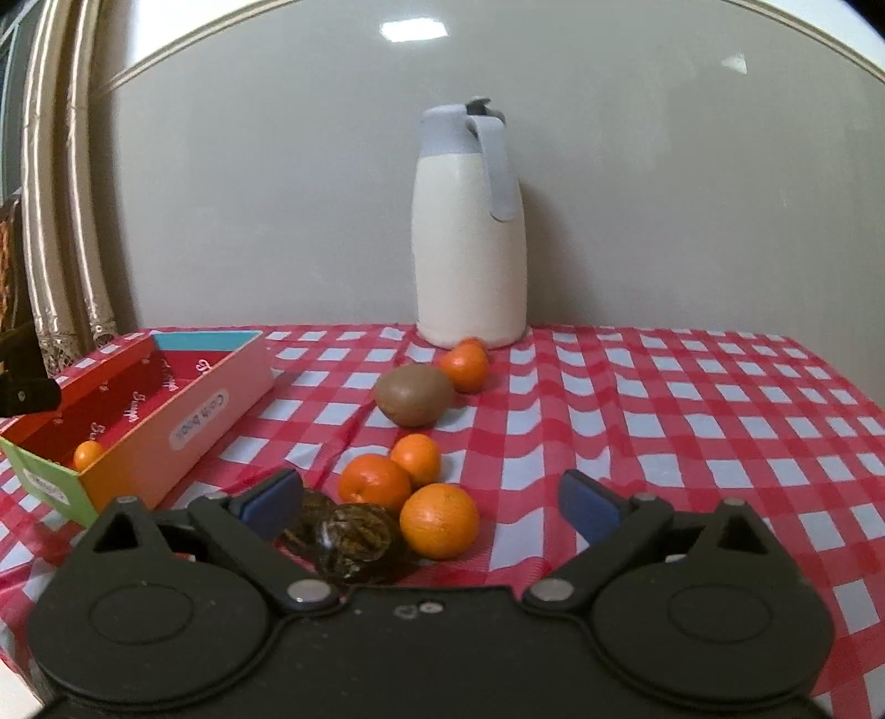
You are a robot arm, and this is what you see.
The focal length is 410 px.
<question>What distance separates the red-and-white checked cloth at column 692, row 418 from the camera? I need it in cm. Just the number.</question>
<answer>29.2</answer>
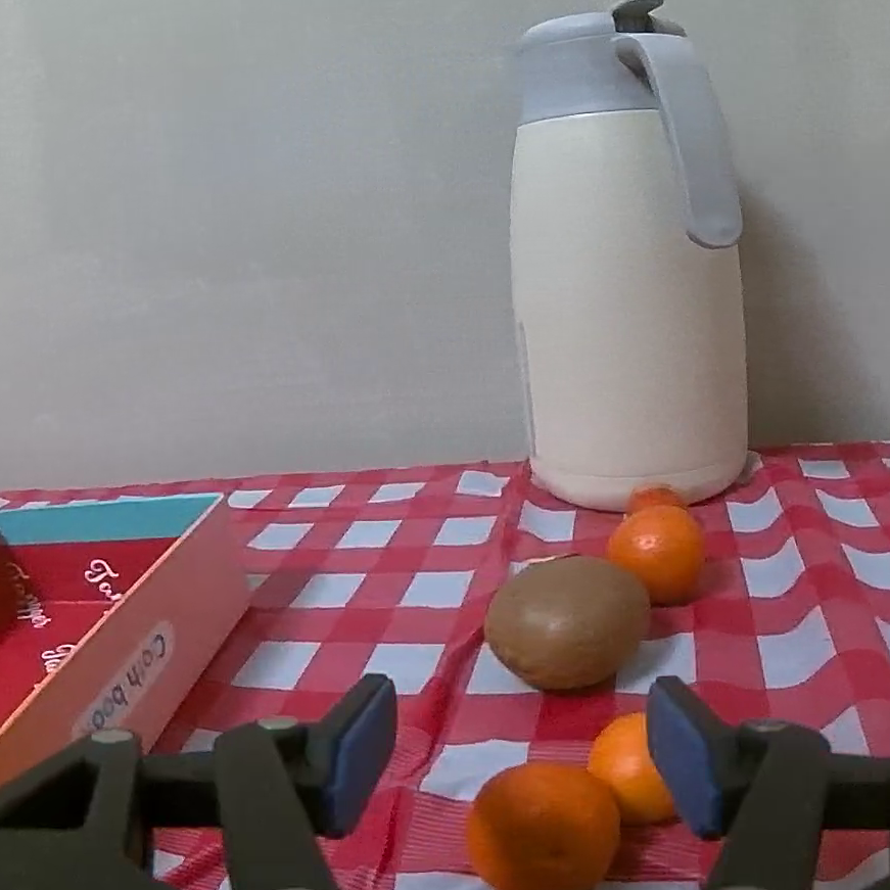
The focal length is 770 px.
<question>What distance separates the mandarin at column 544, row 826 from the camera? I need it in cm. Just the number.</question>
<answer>17.2</answer>
